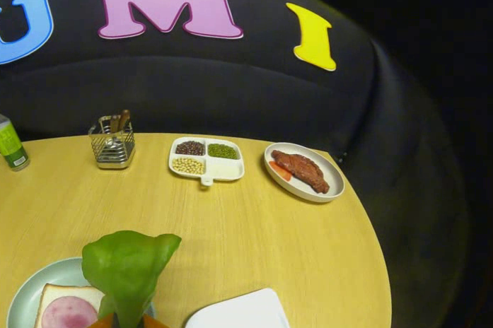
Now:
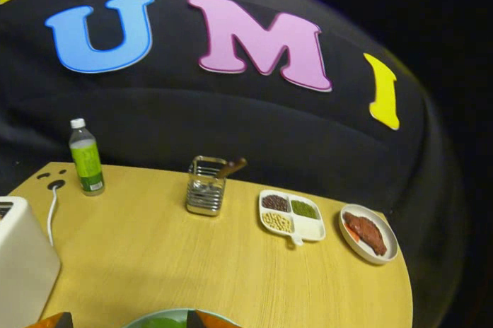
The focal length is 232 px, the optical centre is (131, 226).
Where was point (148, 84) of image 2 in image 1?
[54, 61]
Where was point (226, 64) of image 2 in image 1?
[125, 30]
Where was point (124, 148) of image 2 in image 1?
[46, 122]
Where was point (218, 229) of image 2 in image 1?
[127, 180]
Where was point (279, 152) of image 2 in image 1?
[194, 101]
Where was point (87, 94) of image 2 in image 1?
[5, 82]
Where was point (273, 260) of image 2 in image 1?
[180, 203]
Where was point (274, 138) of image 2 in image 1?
[187, 88]
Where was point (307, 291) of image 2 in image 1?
[221, 231]
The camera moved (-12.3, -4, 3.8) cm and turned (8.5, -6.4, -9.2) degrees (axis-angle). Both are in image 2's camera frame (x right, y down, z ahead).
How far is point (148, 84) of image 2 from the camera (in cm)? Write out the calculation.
In image 1: (54, 61)
Lens distortion: too large to triangulate
Depth by eye ≈ 51.6 cm
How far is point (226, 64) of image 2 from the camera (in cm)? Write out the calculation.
In image 1: (125, 30)
Lens distortion: too large to triangulate
Depth by eye ≈ 40.1 cm
